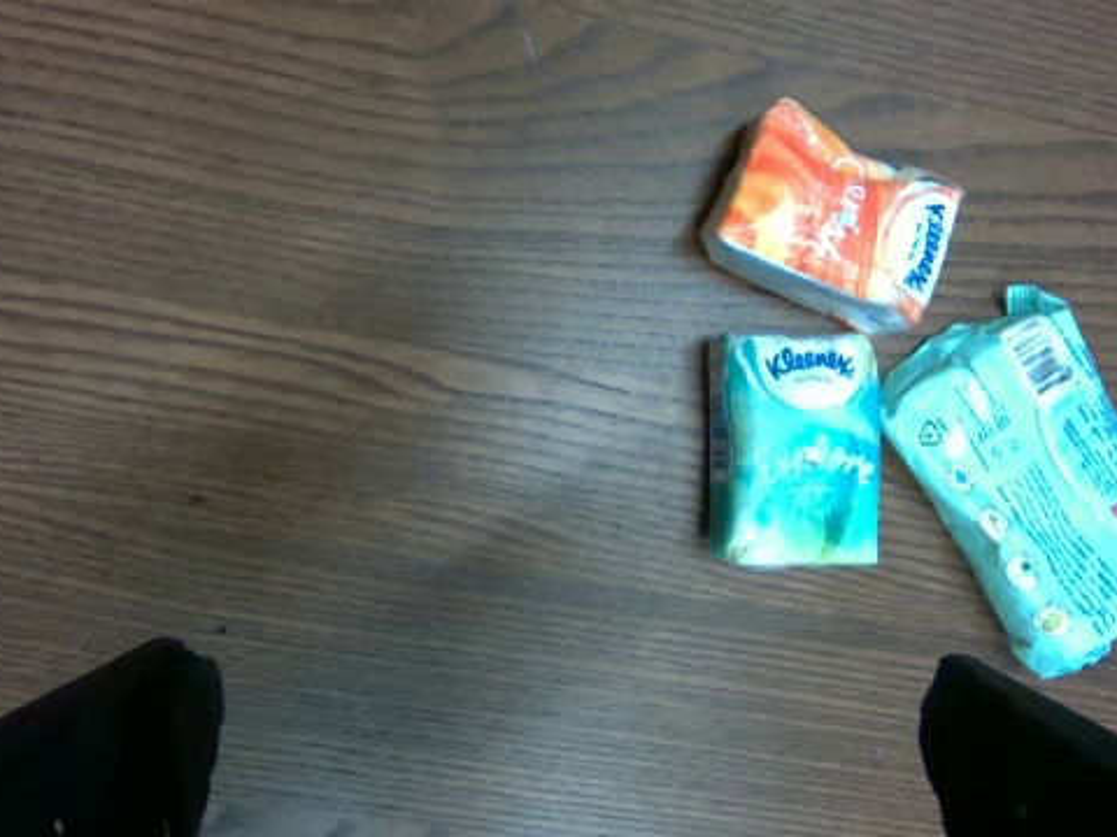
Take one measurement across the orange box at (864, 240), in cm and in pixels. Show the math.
Physical size ~ 7.4 cm
Edge pixels: (734, 172), (936, 277)
Size in pixels = sqrt((936 - 734)**2 + (277 - 172)**2) = 228 px
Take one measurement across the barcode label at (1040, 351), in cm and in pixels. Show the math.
Physical size ~ 2.6 cm
Edge pixels: (1024, 323), (1062, 390)
Size in pixels = sqrt((1062 - 1024)**2 + (390 - 323)**2) = 77 px
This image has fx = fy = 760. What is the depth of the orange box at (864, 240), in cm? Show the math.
Distance = focal length * physical size / size in pixels = 760 * 7.4 / 228 = 24.7 cm
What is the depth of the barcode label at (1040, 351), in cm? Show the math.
Distance = focal length * physical size / size in pixels = 760 * 2.6 / 77 = 25.7 cm
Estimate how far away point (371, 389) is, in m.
0.254
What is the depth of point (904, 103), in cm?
27.5
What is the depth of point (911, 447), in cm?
25.3
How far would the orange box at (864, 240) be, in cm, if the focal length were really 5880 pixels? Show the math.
Distance = focal length * physical size / size in pixels = 5880 * 7.4 / 228 = 190.8 cm
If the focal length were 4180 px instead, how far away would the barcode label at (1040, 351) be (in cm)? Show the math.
Distance = focal length * physical size / size in pixels = 4180 * 2.6 / 77 = 141.1 cm
